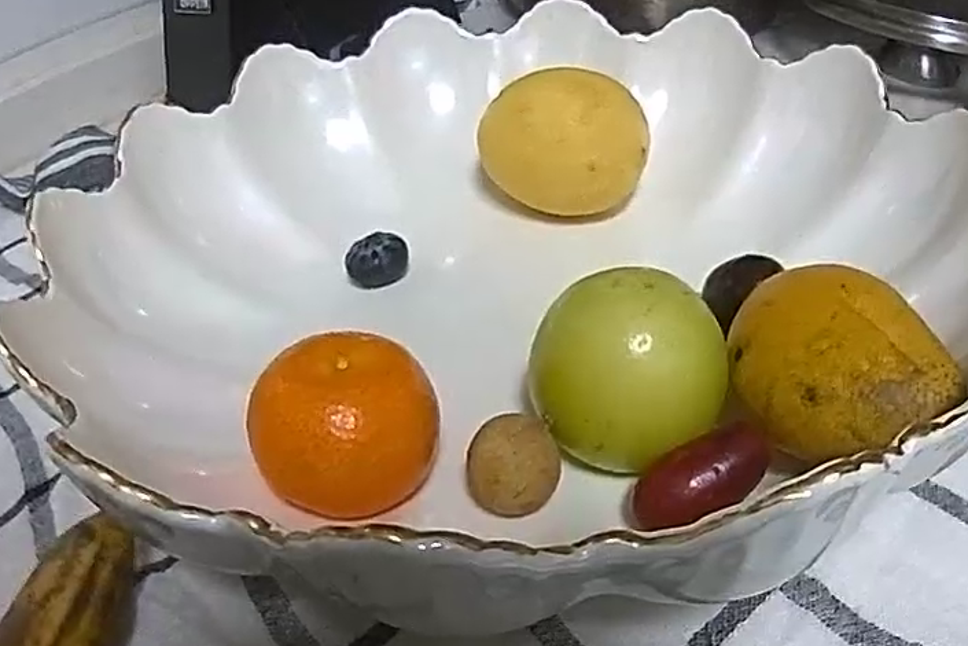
If the image were rotated 90 degrees counterclockwise, would the green apple be below or above the mango?
Below.
A time-of-flight sensor at the camera times light round trips. Which gives the shorter round trip: the yellow fruit @ (562, 142) or the green apple?
The green apple.
From the viewpoint of someone looking out from the camera, is the green apple on their left or right?
Right.
To make the mango's bounding box enclose the yellow fruit @ (562, 142) as well, do you extend it on the left or right side?
Left.
If the photo is revealed on screen with an upward wipe, which of the mango or the yellow fruit @ (562, 142) shows up first?
The mango.
